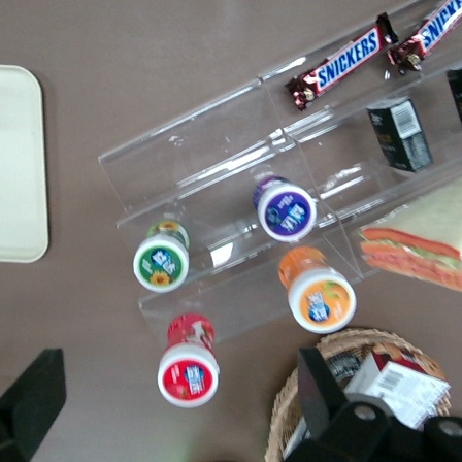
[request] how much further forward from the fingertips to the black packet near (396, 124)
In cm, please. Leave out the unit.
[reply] 25.5
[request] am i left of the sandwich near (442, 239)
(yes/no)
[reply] yes
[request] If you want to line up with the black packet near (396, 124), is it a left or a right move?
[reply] right
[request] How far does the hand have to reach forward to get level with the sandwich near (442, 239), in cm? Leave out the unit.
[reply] 17.0
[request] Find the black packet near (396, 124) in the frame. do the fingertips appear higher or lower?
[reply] lower
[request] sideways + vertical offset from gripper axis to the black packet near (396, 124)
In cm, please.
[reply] right by 19.4, then up by 11.2
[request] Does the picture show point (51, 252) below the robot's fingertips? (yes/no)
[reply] no
